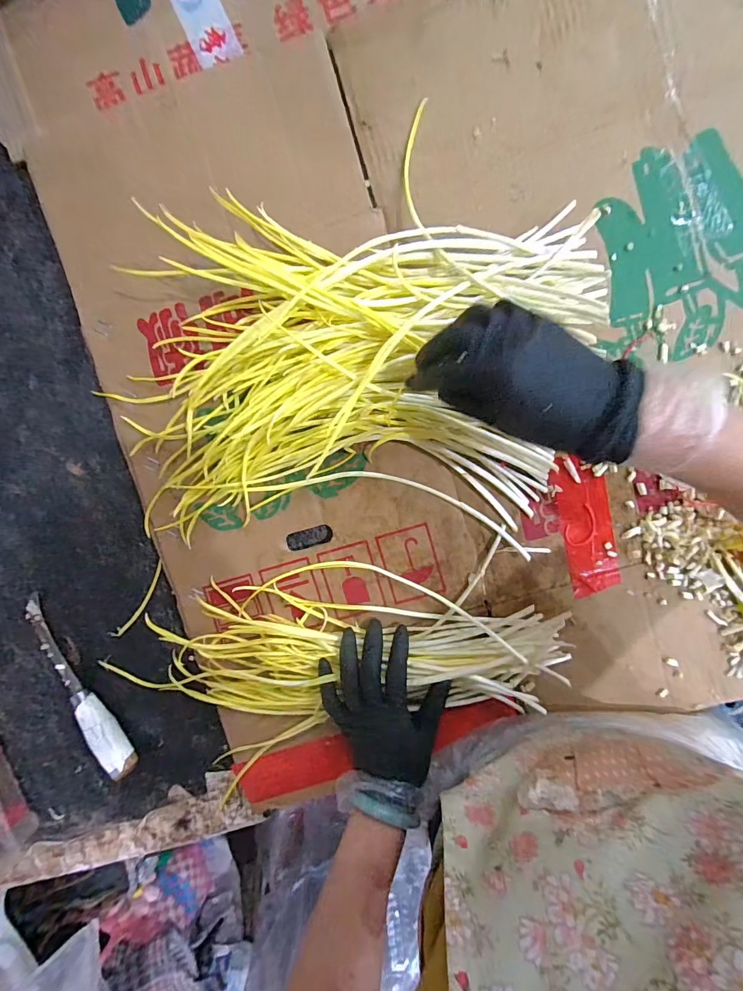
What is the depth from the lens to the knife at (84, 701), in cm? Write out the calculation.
Edge pixels: (25, 609), (129, 773)
True span parallel to the image plane: about 19.6 cm
Span in pixels = sqrt((129 - 25)^2 + (773 - 609)^2) = 194 px
Focal length: about 390 px
Distance from the camera = focal length * true span / span in pixels = 390 * 19.6 / 194 = 39.4 cm
